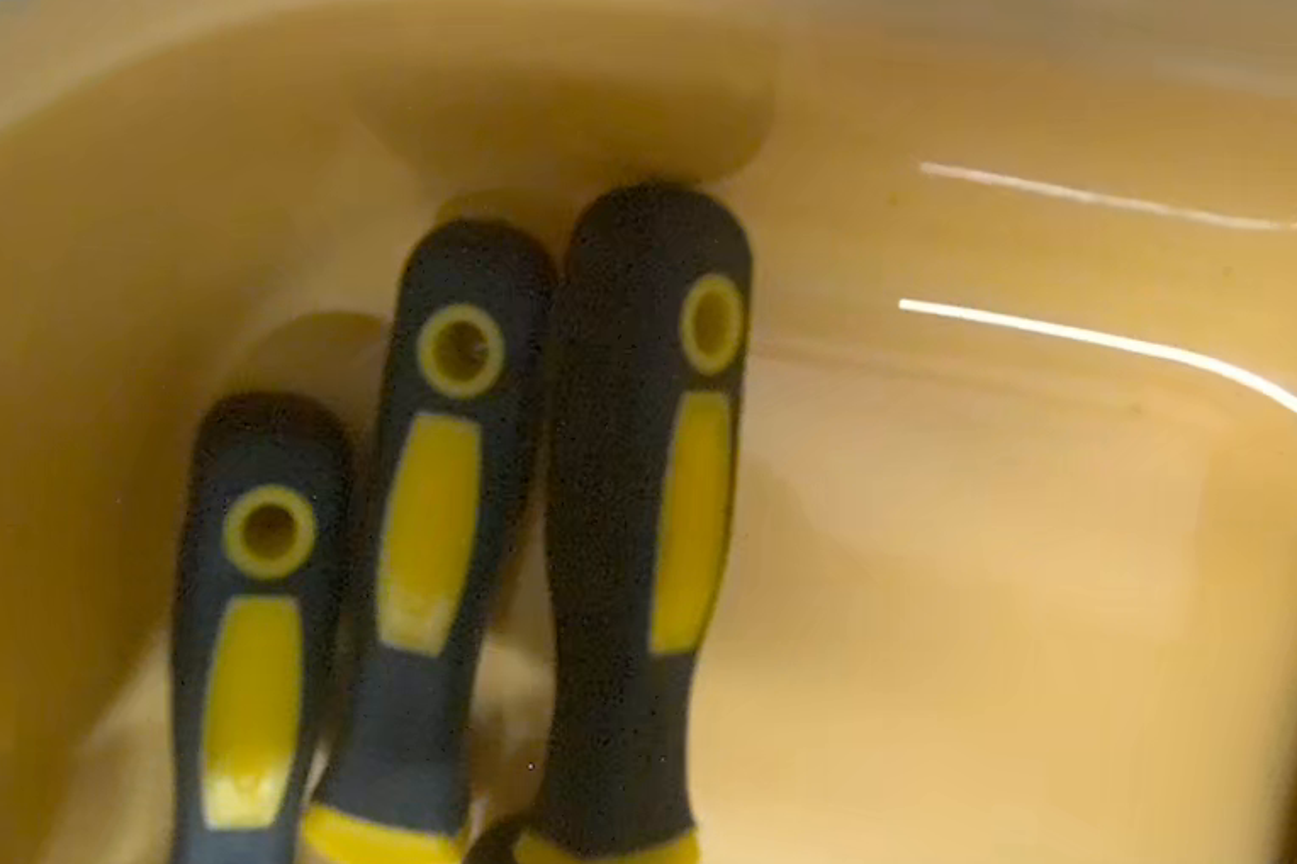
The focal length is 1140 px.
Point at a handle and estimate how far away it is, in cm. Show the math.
Pixel: (255, 605)
Opposite edges: (173, 719), (313, 733)
Size in pixels = √((313 - 173)² + (733 - 719)²) = 141 px
Real size ≈ 1.3 cm
Distance = focal length · real size / size in pixels = 1140 · 1.3 / 141 = 10.5 cm
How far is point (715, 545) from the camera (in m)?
0.10
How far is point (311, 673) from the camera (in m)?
0.11
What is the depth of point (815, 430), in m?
0.12
